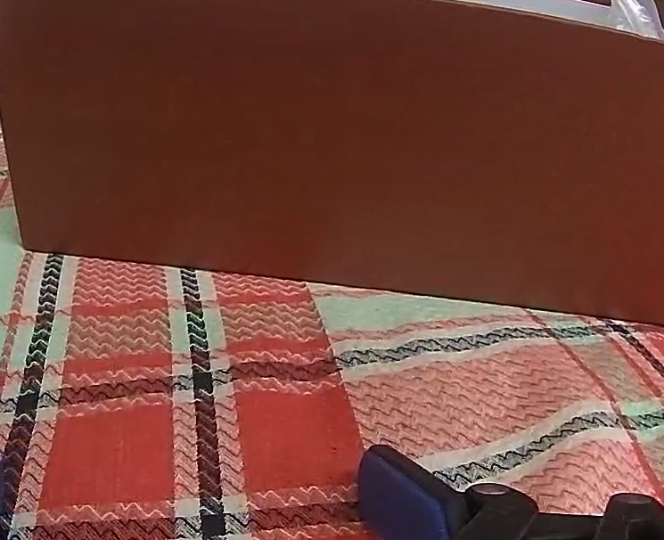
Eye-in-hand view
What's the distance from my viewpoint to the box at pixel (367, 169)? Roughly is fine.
19 centimetres.
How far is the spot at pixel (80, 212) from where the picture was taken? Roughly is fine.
21 centimetres.
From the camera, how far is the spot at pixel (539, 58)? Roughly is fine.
17 centimetres.
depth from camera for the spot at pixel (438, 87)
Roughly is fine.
17 centimetres.
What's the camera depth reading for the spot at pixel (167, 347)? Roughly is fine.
19 centimetres.
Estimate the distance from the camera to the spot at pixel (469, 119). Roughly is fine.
18 centimetres.
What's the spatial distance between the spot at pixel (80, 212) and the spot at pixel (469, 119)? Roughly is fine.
13 centimetres.
